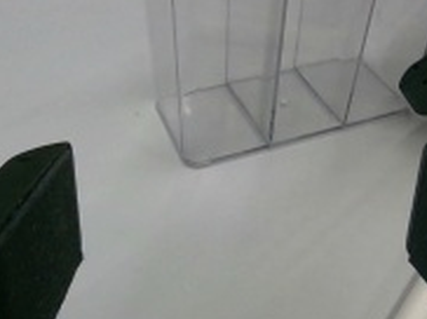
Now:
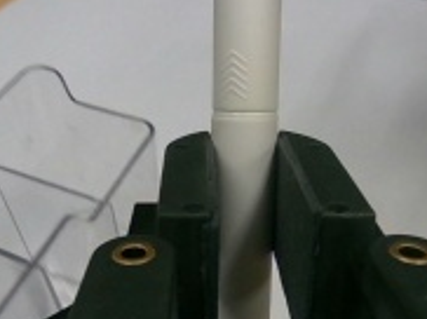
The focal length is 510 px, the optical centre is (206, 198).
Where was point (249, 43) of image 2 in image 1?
out of view
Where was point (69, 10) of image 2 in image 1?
out of view
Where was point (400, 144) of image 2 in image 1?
out of view
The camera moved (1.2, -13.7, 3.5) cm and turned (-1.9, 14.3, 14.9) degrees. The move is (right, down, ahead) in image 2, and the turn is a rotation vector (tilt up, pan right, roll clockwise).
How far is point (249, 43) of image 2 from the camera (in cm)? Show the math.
Same point in image 1: out of view, so can't triangulate
Estimated depth ≈ 8.4 cm
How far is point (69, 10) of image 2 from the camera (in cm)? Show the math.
Same point in image 1: out of view, so can't triangulate
Estimated depth ≈ 43.7 cm
